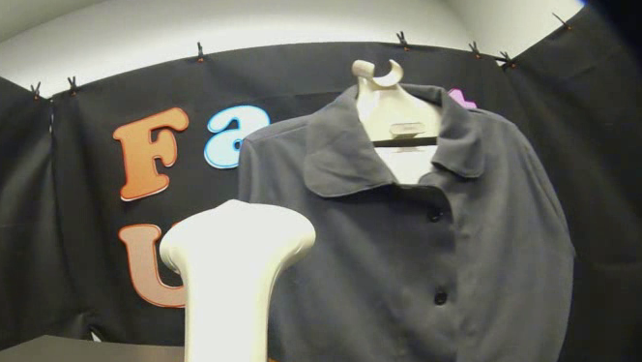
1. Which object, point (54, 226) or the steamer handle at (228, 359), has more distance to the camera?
point (54, 226)
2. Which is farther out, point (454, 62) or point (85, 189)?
point (454, 62)
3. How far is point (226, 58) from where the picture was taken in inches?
~50.4 inches
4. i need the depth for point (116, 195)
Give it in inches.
~42.7 inches
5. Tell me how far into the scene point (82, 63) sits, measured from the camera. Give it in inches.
~55.1 inches
